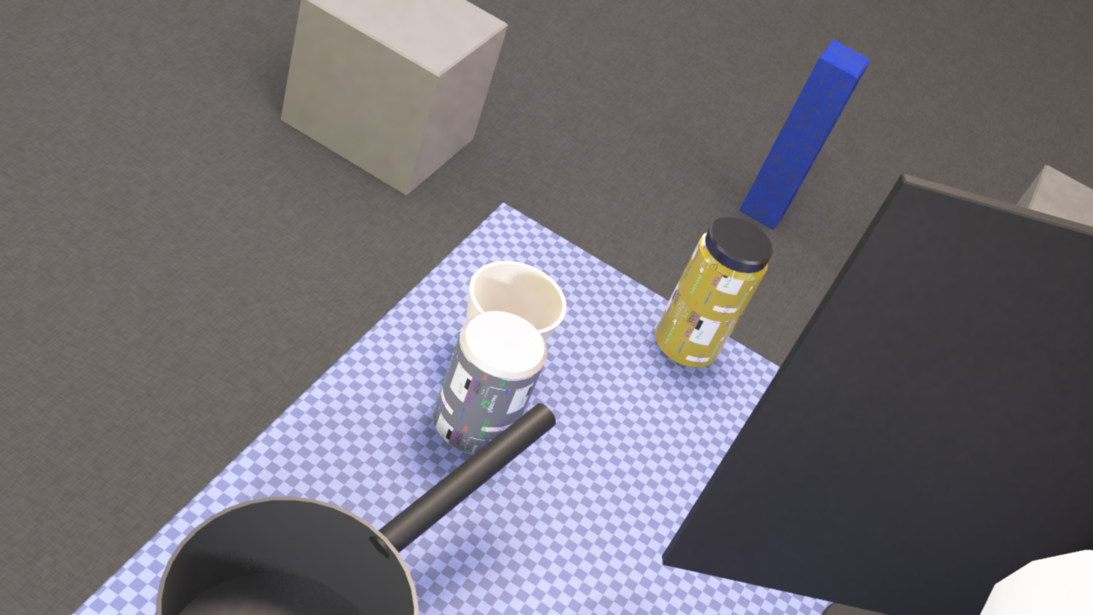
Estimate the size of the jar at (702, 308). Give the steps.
Real span ≈ 15.4 cm
Edge pixels: (674, 359), (751, 223)
Span in pixels = √((751 − 674)² + (359 − 223)²) = 156 px
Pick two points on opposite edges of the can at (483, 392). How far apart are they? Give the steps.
Real span ≈ 12.5 cm
Edge pixels: (461, 450), (515, 315)
Span in pixels = √((515 − 461)² + (450 − 315)²) = 145 px
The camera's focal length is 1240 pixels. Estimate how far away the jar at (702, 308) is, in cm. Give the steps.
Distance = focal length × real span ÷ span in pixels = 1240 × 15.4 ÷ 156 = 122.4 cm
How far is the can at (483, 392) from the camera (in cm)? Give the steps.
Distance = focal length × real span ÷ span in pixels = 1240 × 12.5 ÷ 145 = 106.9 cm
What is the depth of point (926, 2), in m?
3.647
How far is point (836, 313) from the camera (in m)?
0.706
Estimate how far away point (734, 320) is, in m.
1.178
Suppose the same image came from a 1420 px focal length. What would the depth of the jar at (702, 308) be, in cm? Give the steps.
Distance = focal length × real span ÷ span in pixels = 1420 × 15.4 ÷ 156 = 140.2 cm
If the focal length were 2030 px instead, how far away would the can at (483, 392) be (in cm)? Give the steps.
Distance = focal length × real span ÷ span in pixels = 2030 × 12.5 ÷ 145 = 175.0 cm
